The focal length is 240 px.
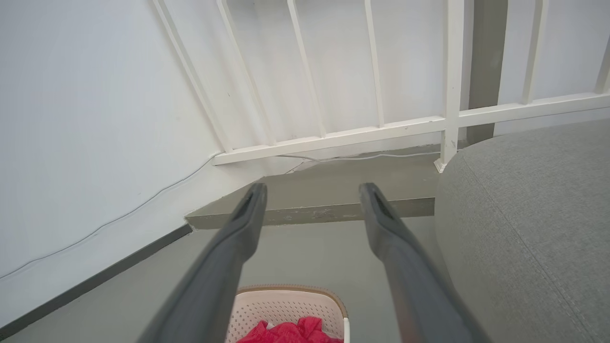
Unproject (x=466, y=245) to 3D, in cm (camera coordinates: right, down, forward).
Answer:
(23.8, 11.6, 34.7)

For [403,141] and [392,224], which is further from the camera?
[403,141]

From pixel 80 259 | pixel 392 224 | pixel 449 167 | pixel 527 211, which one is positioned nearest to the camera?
pixel 392 224

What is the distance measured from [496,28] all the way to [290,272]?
98.4 cm

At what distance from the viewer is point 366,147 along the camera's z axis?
1.014 metres

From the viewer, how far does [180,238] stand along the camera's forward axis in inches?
37.88

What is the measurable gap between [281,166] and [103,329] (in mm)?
842

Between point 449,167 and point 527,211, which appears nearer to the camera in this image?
point 527,211

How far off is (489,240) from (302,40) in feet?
2.067

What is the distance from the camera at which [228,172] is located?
0.991 meters

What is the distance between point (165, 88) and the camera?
2.555 ft

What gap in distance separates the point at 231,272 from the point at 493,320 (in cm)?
35.0

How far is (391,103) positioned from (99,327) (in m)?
1.268

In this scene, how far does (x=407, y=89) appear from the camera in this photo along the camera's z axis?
0.896 meters

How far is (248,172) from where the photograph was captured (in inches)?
41.07

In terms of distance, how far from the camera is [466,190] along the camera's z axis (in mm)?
373

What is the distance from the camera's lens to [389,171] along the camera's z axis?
851 millimetres

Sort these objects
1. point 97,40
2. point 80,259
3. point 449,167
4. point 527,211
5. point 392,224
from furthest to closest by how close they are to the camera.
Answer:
point 80,259 → point 97,40 → point 449,167 → point 527,211 → point 392,224

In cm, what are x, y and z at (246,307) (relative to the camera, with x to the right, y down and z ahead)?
(-13.5, 30.7, 50.8)

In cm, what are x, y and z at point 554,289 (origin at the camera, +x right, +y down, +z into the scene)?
(23.5, 11.6, 21.0)

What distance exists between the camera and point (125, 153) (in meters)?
0.775

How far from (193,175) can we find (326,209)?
547mm

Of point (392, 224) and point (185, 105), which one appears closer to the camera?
point (392, 224)
